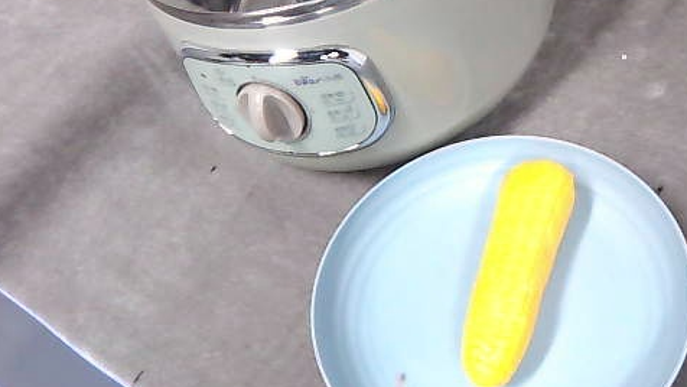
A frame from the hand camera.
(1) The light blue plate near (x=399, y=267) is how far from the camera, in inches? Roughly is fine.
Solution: 15in
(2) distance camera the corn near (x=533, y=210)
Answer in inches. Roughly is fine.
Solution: 13in
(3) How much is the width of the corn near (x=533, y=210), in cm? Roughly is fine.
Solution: 3cm
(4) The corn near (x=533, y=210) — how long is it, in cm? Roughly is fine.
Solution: 13cm
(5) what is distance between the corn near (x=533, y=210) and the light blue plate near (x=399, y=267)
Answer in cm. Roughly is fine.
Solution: 9cm
